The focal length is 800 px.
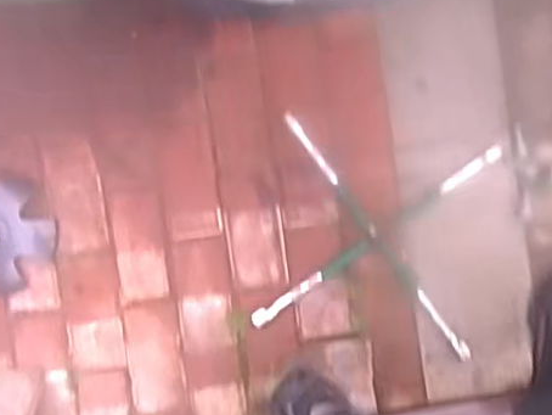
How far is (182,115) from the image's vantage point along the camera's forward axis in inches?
54.44

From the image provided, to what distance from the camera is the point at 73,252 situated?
1394 mm

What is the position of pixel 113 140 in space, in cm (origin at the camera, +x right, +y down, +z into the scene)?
(-28.0, -11.6, 140.3)

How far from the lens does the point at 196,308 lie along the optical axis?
4.474 ft

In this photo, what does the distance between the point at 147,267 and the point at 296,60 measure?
0.432m

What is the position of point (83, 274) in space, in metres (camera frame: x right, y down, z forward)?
(-0.330, 0.115, 1.390)

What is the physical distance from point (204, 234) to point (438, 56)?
1.620ft

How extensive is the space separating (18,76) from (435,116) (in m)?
0.734

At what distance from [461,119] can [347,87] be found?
0.199 meters

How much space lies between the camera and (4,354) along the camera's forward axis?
1405 mm

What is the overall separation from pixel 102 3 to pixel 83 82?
141 millimetres

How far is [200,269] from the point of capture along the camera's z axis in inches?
53.72

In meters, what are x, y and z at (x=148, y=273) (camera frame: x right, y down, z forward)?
(-0.216, 0.112, 1.378)

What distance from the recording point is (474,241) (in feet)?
4.331

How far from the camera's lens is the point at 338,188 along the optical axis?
4.426 ft

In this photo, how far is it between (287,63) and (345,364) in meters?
0.509

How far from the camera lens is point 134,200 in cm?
138.8

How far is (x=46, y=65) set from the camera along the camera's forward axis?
1438 millimetres
